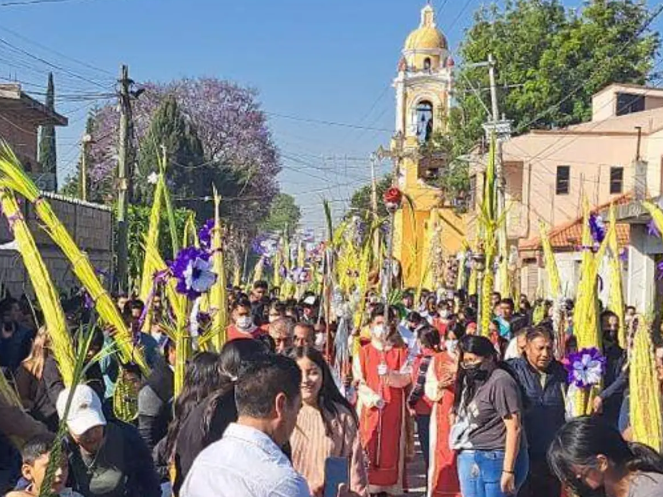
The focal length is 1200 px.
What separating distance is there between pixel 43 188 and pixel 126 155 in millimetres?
9829

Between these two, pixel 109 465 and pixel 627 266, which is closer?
pixel 109 465

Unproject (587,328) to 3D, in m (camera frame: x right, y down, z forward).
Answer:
(1.83, 0.57, 8.60)

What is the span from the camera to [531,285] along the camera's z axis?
116 ft

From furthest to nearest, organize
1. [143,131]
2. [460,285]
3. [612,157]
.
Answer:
[143,131] > [612,157] > [460,285]

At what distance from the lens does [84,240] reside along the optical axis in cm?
2489

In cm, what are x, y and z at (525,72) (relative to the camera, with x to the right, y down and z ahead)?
(695, -633, 4321)

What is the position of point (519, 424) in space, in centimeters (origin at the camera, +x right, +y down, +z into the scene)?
(104, 98, 670)

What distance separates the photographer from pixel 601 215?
23.2 meters

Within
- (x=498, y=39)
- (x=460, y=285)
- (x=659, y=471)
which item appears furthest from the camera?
(x=498, y=39)

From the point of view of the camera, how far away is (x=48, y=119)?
107ft

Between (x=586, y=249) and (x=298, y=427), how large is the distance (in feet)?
16.4

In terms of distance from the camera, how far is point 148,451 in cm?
509

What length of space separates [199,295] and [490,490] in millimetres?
2256

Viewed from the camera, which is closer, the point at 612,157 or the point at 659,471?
the point at 659,471

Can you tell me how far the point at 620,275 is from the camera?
347 inches

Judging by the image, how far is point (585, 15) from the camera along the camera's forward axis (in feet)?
142

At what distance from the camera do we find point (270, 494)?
3181 millimetres

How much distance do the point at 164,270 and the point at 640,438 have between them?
13.6 feet

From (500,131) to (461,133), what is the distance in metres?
18.4

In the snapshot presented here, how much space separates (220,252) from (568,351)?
3.16m

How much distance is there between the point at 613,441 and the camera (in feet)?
12.7

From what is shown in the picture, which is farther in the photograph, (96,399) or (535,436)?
(535,436)
